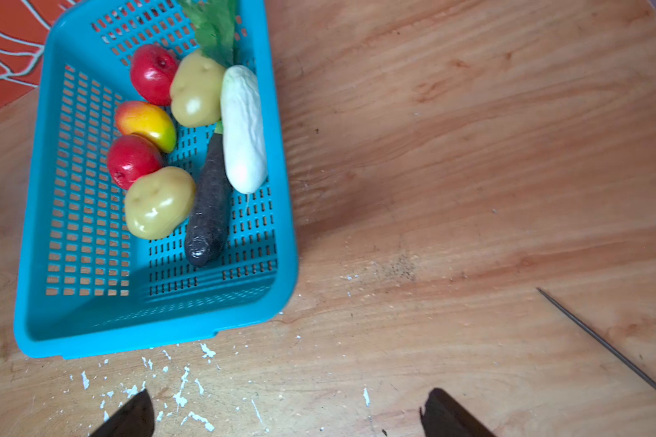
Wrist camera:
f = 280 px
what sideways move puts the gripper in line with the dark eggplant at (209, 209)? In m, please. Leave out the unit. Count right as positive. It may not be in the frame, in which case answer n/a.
-0.080
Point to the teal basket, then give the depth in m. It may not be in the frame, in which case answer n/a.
(115, 344), 0.208 m
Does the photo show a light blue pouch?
nope
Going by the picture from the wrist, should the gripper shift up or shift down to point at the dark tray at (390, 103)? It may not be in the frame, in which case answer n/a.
n/a
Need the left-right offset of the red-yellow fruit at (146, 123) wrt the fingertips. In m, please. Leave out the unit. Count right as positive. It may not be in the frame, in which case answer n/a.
-0.167
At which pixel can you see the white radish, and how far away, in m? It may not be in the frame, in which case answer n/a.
(243, 131), 0.275 m
